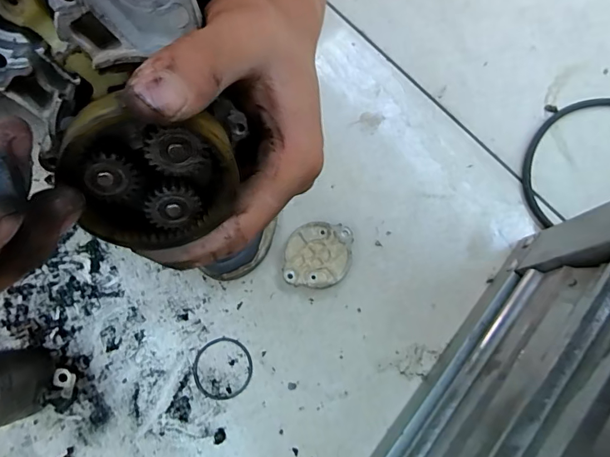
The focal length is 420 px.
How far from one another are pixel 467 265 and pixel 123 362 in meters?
0.361

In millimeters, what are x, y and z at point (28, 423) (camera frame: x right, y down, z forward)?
(-259, 184, 398)

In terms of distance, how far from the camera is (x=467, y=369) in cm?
35.2

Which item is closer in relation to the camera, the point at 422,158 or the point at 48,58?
the point at 48,58

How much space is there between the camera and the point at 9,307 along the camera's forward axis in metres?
0.426

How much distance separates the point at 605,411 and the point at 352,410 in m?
0.245

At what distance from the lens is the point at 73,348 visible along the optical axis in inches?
16.42

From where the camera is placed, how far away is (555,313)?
31.1 centimetres

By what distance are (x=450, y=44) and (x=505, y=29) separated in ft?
0.246

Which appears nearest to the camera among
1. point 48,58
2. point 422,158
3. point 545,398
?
point 48,58

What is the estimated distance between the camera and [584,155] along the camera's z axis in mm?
482

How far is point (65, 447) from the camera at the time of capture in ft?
1.292

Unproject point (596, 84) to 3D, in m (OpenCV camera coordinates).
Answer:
(0.346, -0.171, 0.504)

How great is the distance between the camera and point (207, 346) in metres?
0.420

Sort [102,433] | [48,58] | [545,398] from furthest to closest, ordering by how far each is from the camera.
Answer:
1. [102,433]
2. [545,398]
3. [48,58]

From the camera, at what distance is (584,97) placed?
49.8 centimetres

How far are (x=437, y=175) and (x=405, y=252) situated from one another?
0.316 ft

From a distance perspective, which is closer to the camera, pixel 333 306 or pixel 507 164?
pixel 333 306

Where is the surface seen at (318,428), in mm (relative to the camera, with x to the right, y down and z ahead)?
(13, 189, 402)

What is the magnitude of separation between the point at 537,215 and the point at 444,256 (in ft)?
0.370

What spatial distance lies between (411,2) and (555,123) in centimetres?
23.1

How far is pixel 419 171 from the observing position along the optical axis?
473mm

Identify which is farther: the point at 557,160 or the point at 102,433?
the point at 557,160
